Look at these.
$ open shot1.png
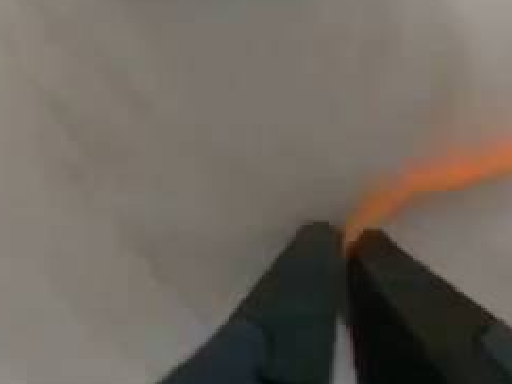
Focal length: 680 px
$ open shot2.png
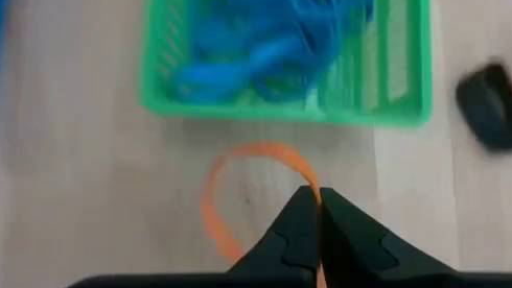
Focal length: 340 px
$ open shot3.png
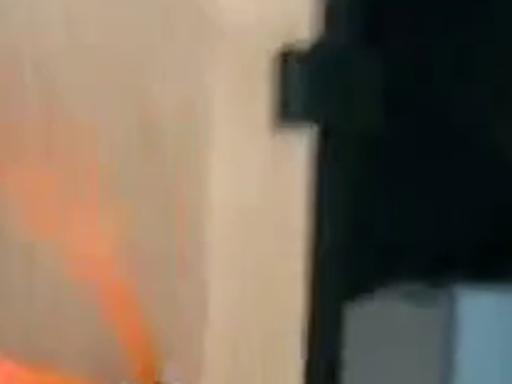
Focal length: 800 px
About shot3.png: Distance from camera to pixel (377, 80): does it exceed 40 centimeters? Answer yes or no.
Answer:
No
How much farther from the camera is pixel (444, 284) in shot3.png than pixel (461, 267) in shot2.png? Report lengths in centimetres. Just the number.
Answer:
15.3
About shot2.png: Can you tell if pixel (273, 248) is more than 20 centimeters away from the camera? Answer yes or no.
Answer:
No
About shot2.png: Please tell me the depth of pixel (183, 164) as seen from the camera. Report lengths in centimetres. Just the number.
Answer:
17.8
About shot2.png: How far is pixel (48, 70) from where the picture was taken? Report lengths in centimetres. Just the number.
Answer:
18.1
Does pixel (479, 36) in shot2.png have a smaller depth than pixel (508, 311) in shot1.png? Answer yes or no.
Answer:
No
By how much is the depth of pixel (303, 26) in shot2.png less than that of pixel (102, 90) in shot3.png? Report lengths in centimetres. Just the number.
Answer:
6.9
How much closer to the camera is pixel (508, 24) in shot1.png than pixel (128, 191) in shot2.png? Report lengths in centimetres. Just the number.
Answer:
8.5
